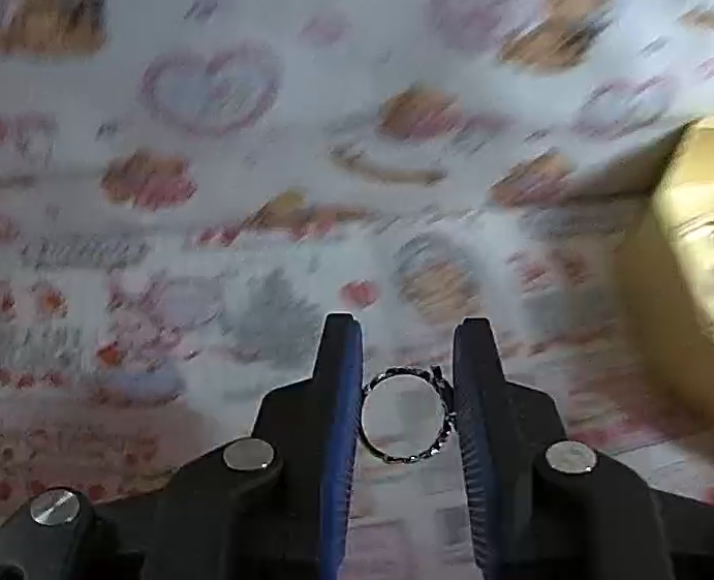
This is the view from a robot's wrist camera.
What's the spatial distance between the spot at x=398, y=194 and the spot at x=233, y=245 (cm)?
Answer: 5.8 cm
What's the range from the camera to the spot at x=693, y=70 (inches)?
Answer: 7.1 in
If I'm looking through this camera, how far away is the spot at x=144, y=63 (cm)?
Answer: 14.6 cm
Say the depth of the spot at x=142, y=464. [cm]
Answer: 16.8 cm
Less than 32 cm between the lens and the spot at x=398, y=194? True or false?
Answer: True
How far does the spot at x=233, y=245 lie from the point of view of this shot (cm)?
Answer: 20.7 cm
